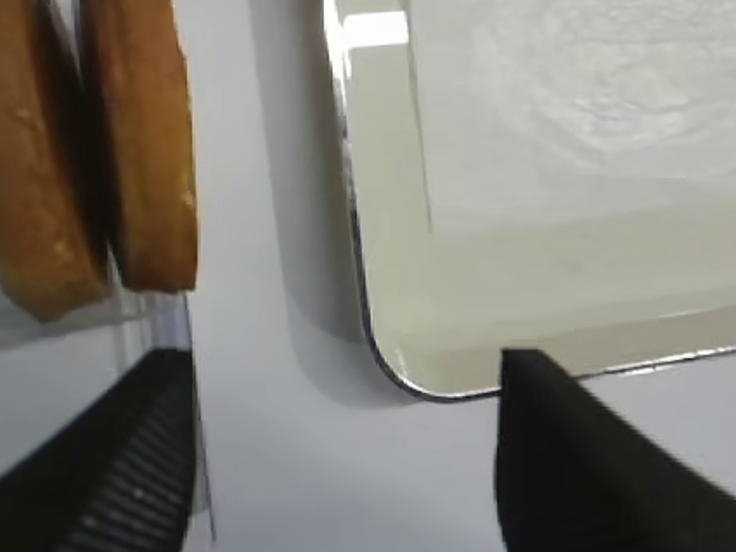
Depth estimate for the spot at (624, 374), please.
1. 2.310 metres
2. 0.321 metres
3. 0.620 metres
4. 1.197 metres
2
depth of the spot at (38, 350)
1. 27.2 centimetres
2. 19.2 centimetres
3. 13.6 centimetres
1
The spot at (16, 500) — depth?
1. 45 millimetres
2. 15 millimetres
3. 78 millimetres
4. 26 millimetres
3
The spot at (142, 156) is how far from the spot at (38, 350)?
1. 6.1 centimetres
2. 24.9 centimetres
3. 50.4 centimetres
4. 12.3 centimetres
4
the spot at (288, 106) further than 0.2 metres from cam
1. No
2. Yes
2
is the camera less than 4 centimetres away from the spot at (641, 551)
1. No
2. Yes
1
